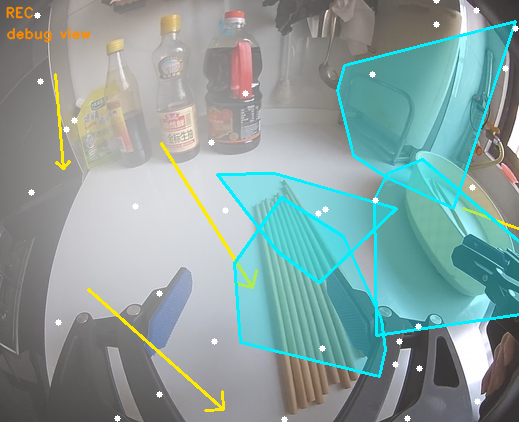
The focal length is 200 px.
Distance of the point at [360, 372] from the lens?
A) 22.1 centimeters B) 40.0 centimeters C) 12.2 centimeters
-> C)
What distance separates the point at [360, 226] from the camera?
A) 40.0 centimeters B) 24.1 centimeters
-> B)
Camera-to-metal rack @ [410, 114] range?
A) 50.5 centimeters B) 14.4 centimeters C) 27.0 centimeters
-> C)
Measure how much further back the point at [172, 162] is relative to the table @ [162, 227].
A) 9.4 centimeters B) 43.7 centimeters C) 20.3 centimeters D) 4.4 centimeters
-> A)
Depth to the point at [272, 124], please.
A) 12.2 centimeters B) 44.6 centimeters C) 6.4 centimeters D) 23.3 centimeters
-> B)
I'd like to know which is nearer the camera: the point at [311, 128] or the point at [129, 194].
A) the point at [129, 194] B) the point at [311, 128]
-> A)
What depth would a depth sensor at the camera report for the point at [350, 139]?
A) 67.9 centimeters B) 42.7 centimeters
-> B)
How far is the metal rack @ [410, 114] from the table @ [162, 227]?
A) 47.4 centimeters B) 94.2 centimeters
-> A)
